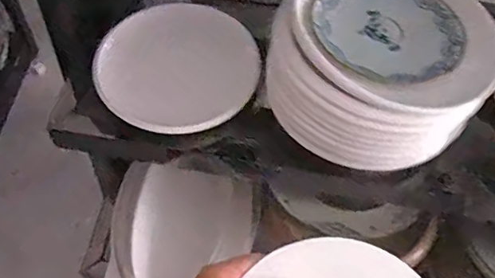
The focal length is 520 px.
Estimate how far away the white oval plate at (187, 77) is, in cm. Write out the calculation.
Edges: (92, 68), (261, 68)
True size ≈ 22.5 cm
Size in pixels = 261 - 92 = 169 px
Distance = focal length * true size / size in pixels = 520 * 22.5 / 169 = 69.2 cm
